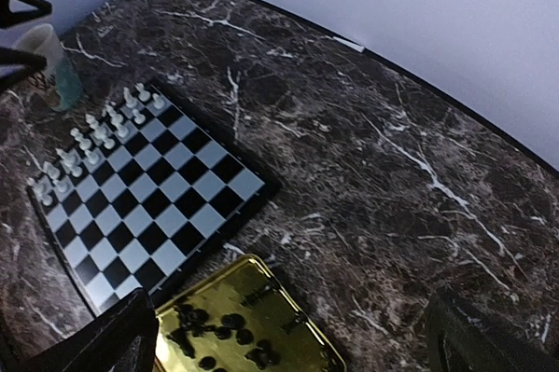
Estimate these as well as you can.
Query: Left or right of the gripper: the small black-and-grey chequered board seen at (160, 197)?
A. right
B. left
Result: B.
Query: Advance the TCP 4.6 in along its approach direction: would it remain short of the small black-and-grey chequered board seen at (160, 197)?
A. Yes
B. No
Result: A.
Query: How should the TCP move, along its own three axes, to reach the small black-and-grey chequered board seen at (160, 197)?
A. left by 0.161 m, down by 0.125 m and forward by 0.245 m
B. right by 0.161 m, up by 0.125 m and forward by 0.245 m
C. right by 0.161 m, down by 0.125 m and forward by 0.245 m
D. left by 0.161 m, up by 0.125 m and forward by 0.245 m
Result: A.
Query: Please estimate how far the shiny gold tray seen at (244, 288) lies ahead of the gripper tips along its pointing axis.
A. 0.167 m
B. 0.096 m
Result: A.
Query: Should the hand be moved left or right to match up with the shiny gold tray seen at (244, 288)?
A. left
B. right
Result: A.
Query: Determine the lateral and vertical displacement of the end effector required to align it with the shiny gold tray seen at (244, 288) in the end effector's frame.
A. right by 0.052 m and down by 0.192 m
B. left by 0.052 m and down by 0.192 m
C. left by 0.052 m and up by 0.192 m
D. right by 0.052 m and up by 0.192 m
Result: B.
